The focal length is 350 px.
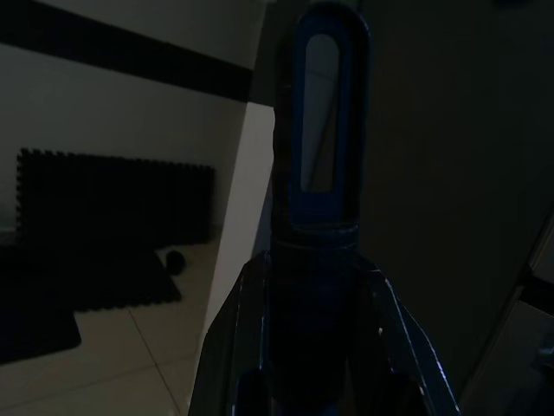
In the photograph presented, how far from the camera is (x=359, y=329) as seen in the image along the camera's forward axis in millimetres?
82

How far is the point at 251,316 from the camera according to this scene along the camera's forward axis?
0.072m

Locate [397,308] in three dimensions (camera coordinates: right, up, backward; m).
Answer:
(0.026, -0.022, -0.077)

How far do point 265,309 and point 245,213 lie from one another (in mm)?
698

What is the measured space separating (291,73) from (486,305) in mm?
568

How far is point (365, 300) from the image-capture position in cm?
8.1

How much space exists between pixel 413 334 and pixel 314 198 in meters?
0.035

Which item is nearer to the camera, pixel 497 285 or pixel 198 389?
pixel 198 389

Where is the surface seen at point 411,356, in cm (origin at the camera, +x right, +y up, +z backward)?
(2.5, -2.8, -6.6)

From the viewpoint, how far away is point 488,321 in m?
0.515

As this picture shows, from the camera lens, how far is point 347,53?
0.249 feet

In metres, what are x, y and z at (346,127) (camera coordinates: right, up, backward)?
(0.015, 0.018, -0.078)

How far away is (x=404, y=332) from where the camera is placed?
71 millimetres

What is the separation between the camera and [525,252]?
0.481 m

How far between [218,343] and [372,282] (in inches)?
1.49

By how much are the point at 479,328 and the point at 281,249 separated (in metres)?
0.566

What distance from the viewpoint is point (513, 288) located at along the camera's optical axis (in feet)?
1.614

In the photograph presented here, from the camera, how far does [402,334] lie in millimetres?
70

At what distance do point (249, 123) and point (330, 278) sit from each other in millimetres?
705
